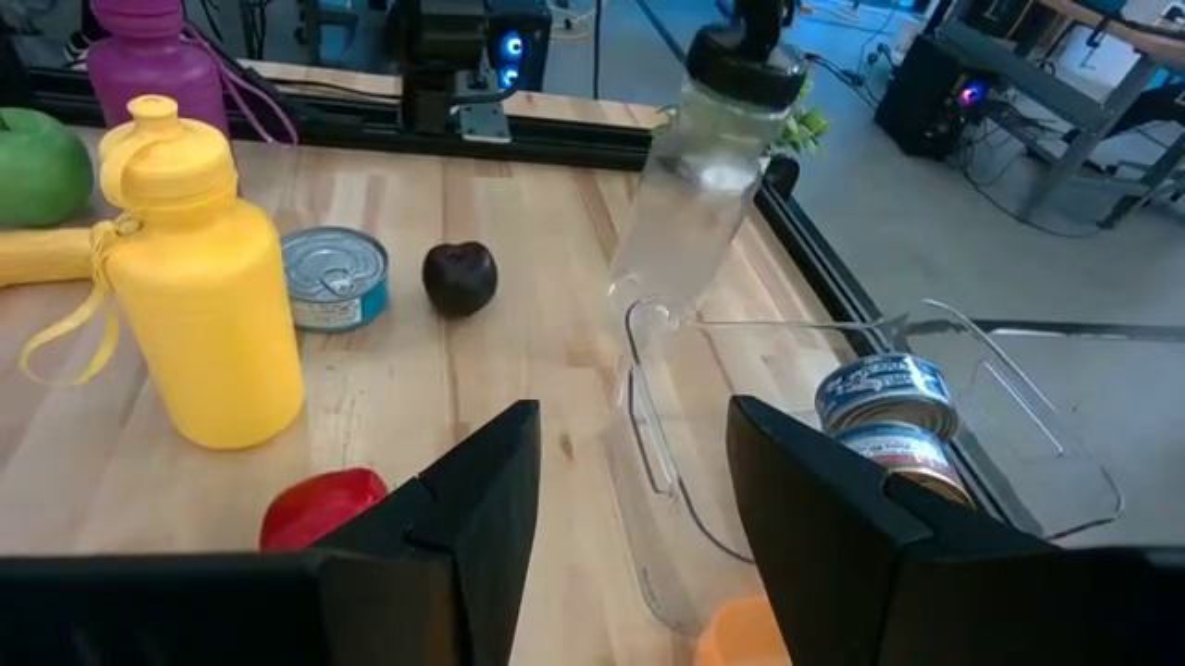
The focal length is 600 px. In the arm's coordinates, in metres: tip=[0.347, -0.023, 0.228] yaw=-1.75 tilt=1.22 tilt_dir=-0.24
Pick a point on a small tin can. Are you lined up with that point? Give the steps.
Small tin can: pixel (336, 259)
Going straight down, the gripper lands: below the picture
Gap right in the picture ≈ -0.167 m
Gap up in the picture ≈ 0.289 m
Picture right, in the arm's axes = (cos(yaw), sin(yaw)) = (cos(-1.75), sin(-1.75)) = (-0.178, -0.984)
Picture up, in the arm's axes = (-sin(yaw), cos(yaw)) = (0.984, -0.178)
Move = gap right × picture right + gap up × picture up = -0.167 × (-0.178, -0.984) + 0.289 × (0.984, -0.178) = (0.314, 0.113) m
Target = tip + move = (0.347, -0.023) + (0.314, 0.113) = (0.661, 0.090) m
Distance to move = √(0.314² + 0.113²) = 0.334 m
Lined up (within 0.02 m)? 0.334 ≥ 0.02, so no
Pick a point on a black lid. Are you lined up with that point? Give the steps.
Black lid: pixel (763, 80)
Going straight down, the gripper lands: below the picture
Gap right in the picture ≈ 0.085 m
Gap up in the picture ≈ 0.258 m
Picture right, in the arm's axes = (cos(yaw), sin(yaw)) = (cos(-1.75), sin(-1.75)) = (-0.178, -0.984)
Picture up, in the arm's axes = (-sin(yaw), cos(yaw)) = (0.984, -0.178)
Move = gap right × picture right + gap up × picture up = 0.085 × (-0.178, -0.984) + 0.258 × (0.984, -0.178) = (0.239, -0.130) m
Target = tip + move = (0.347, -0.023) + (0.239, -0.130) = (0.586, -0.153) m
Distance to move = √(0.239² + (-0.130)²) = 0.272 m
Lined up (within 0.02 m)? 0.272 ≥ 0.02, so no
